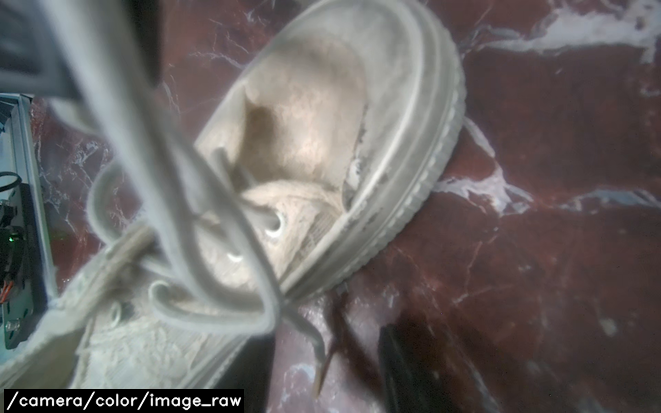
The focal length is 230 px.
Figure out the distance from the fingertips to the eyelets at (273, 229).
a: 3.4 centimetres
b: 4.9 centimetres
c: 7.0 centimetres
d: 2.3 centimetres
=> b: 4.9 centimetres
